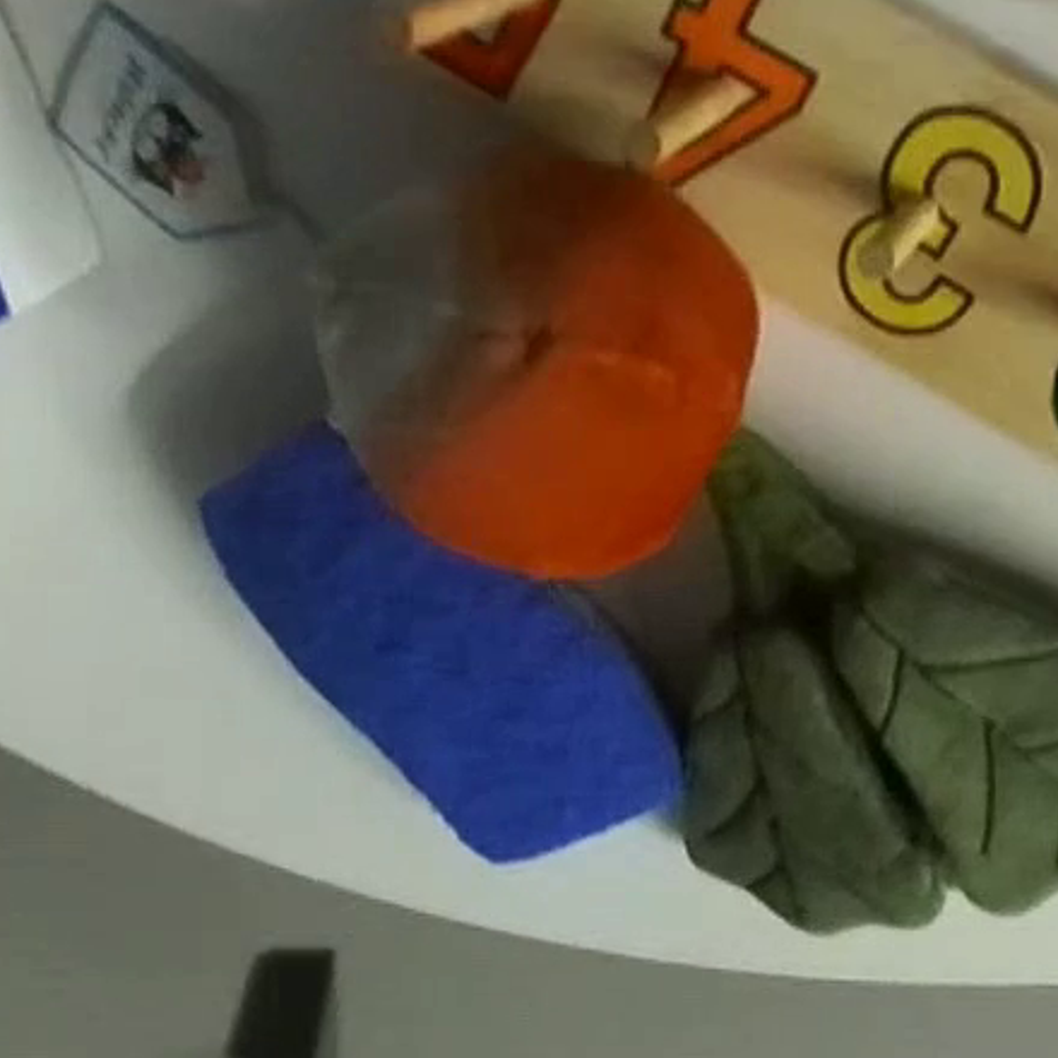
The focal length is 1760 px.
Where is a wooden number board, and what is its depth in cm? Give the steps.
Pixel: (1011, 304)
Edges: (879, 360), (1038, 77)
Size in the image = √((1038 - 879)² + (360 - 77)²) = 325 px
Real size ≈ 5.5 cm
Depth = focal length × real size / size in the image = 1760 × 5.5 / 325 = 29.8 cm
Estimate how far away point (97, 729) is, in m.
0.485
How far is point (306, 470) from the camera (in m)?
0.385
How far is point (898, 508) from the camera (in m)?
0.350
